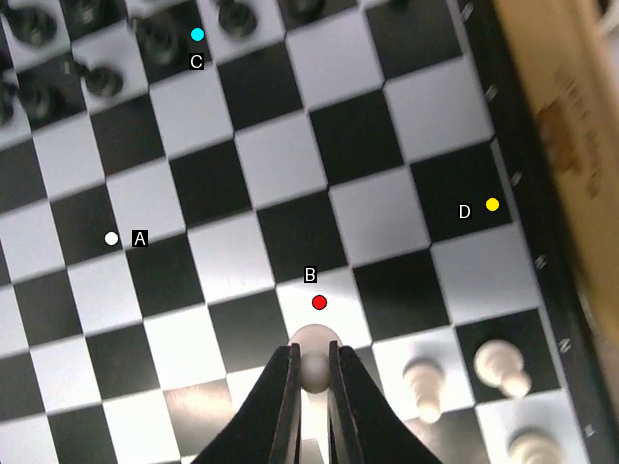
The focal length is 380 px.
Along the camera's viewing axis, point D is 14.0cm out.
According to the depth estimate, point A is 16.8cm from the camera.
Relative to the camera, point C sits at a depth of 15.8cm.
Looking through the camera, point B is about 15.2cm away.
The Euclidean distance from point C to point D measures 13.8cm.
